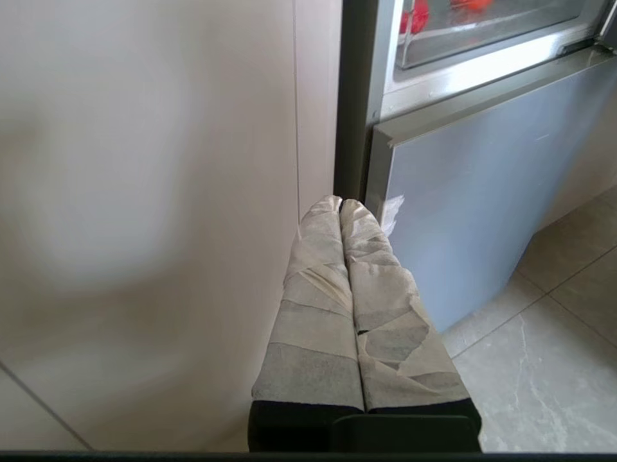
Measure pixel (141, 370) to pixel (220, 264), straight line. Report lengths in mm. 247 mm
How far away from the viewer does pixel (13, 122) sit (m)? 0.388 m
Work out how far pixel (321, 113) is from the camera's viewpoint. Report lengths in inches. 23.0 in
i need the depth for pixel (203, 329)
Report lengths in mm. 740 mm
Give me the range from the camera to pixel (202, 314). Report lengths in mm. 714 mm
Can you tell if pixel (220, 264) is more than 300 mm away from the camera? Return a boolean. true
